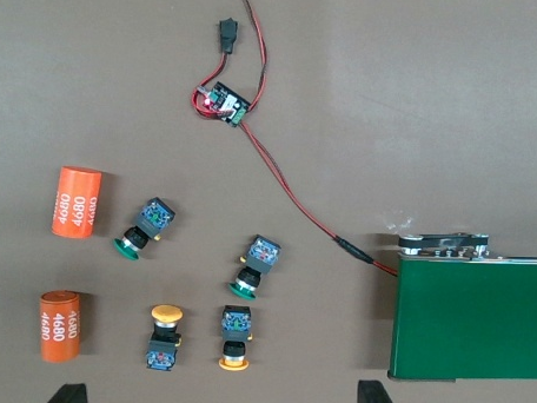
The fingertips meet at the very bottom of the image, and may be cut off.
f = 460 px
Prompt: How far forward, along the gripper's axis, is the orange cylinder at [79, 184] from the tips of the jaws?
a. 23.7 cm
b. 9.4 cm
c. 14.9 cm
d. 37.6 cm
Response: d. 37.6 cm

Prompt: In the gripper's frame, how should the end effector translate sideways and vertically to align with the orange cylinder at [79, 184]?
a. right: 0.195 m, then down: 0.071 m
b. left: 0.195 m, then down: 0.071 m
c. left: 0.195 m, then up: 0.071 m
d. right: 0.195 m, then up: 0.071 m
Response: c. left: 0.195 m, then up: 0.071 m

